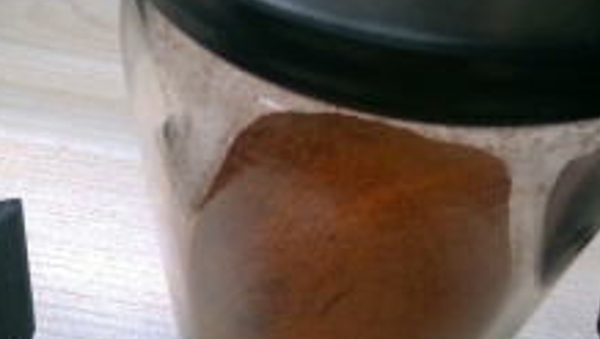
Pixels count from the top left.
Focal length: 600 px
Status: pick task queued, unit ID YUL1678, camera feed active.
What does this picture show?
It shows a close-up of a clear jar with a black lid, holding a reddish-brown powder, on a pale wood-grain surface.

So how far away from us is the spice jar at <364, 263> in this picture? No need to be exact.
8 centimeters

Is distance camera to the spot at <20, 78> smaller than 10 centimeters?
No

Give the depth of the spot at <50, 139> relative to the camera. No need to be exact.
23 centimeters

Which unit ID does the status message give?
The unit ID is YUL1678.

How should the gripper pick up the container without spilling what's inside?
Keep it upright and grip it gently but firmly around its clear sides, rather than lifting it by the lid.

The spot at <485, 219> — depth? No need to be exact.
8 centimeters

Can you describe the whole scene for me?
A clear container with a black top fills most of the view, with orange-brown powder visible inside and a dusty film on its upper walls. It stands on a light surface with a wood-like grain. A dark piece pokes in at the left edge, probably part of the gripper, and the image is rather blurry.

